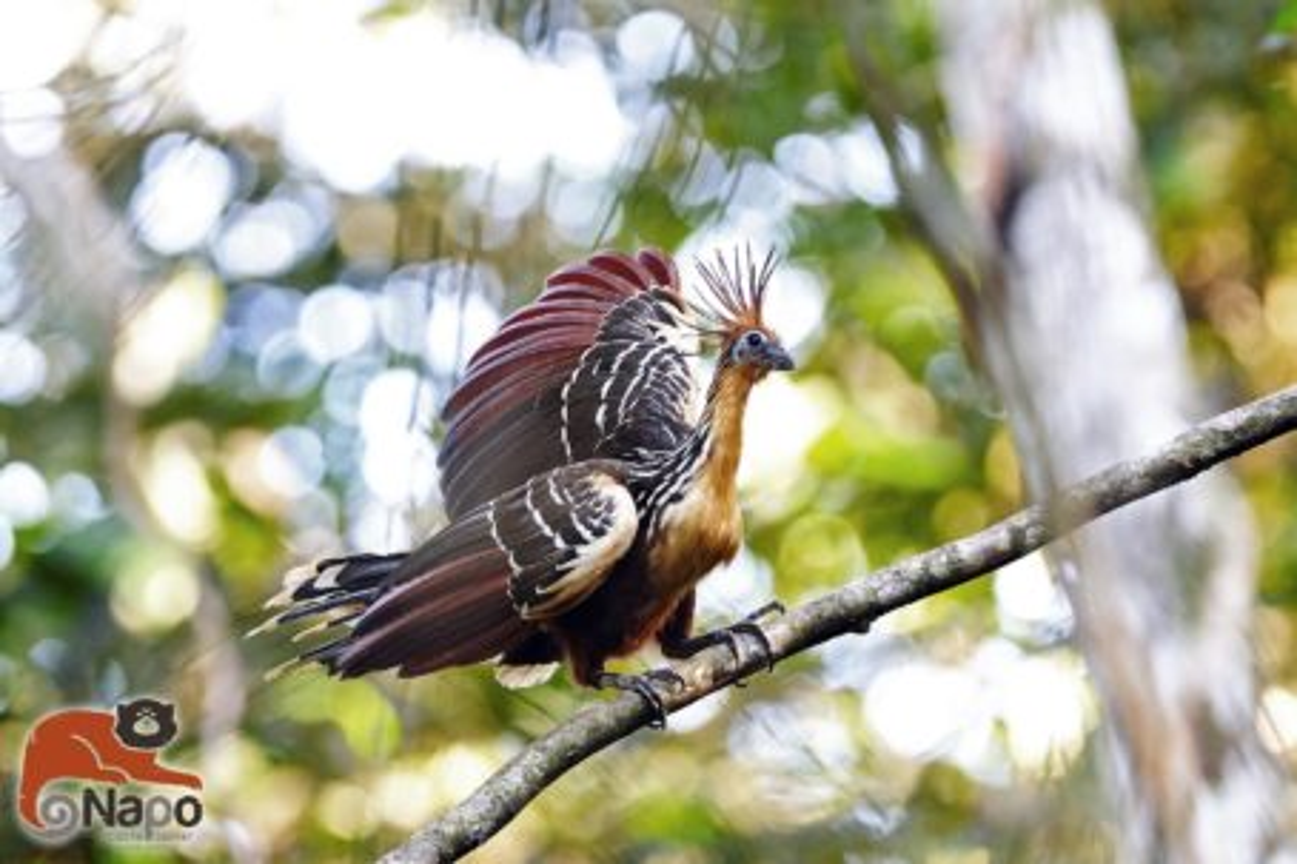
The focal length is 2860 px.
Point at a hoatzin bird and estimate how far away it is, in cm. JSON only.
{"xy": [571, 486], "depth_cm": 265.9}
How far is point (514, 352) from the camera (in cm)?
265.0
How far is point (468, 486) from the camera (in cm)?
266.1
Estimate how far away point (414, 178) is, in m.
2.941
